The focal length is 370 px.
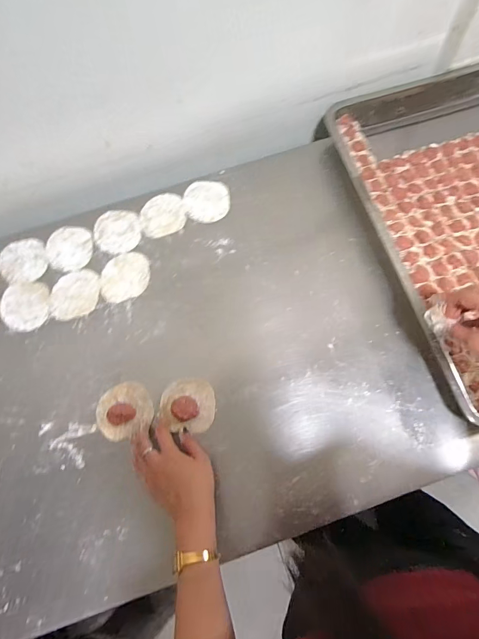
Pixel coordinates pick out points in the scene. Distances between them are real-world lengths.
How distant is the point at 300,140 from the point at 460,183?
289 millimetres

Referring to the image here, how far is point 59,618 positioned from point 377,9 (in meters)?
0.964

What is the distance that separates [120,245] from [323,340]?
0.382 metres

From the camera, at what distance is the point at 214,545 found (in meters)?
0.435

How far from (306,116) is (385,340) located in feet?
1.391

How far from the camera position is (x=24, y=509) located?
52.5 centimetres

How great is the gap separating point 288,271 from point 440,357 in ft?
0.863

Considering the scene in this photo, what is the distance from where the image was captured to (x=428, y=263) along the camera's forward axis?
554mm

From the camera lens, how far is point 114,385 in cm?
57.0

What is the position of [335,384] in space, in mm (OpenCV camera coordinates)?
(144, 99, 536)

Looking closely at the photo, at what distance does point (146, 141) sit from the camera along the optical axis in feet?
2.077

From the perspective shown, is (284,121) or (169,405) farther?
(284,121)

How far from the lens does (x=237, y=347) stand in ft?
1.871

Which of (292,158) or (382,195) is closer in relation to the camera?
(382,195)

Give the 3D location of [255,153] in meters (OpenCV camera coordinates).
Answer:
(0.032, -0.303, 0.683)

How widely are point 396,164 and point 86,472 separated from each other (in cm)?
69.3

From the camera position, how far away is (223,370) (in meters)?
0.564

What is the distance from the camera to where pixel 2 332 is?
622 millimetres

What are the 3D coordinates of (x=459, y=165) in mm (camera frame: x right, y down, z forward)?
(375, -259, 605)

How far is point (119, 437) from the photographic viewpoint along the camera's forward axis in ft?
1.779

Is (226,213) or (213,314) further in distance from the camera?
(226,213)
